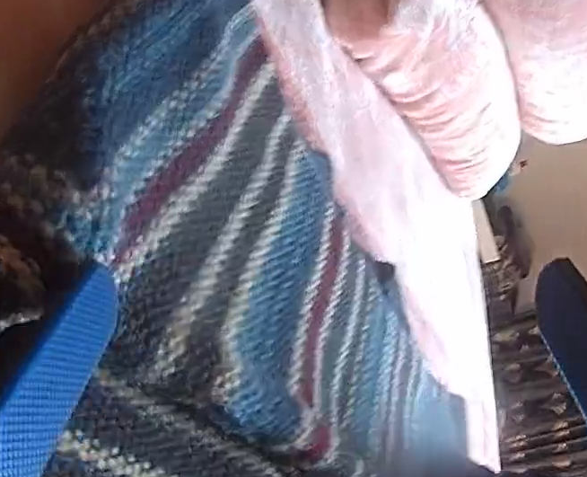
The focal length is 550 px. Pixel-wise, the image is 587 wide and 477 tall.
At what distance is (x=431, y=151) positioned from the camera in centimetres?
77.4

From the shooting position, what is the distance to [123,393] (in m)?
0.154

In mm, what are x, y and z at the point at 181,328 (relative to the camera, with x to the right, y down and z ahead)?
(-33, 27, 161)

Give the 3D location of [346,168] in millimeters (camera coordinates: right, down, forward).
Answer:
(43, -56, 440)

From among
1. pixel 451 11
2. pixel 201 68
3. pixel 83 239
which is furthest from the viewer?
pixel 451 11

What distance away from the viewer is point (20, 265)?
107mm

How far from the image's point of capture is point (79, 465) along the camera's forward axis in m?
0.132

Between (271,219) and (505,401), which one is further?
(505,401)

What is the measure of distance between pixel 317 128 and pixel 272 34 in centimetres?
7.6

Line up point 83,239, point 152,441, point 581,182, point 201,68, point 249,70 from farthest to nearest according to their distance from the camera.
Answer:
point 581,182 → point 249,70 → point 201,68 → point 152,441 → point 83,239

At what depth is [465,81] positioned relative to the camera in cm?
55.7

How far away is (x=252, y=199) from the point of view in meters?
0.217

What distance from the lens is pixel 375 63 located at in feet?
1.692

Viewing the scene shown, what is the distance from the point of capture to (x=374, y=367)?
0.314 meters

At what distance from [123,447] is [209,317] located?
5.0 centimetres

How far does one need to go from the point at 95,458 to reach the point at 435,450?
0.314 m

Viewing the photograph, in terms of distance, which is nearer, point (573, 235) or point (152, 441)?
point (152, 441)

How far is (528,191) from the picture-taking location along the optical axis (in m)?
2.367

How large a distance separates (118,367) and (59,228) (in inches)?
2.14

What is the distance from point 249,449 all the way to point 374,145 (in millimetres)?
391

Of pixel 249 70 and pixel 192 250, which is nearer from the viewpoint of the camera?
pixel 192 250

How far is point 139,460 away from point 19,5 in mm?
145

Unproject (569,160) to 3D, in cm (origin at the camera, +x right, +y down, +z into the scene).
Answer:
(121.6, -30.4, 220.6)
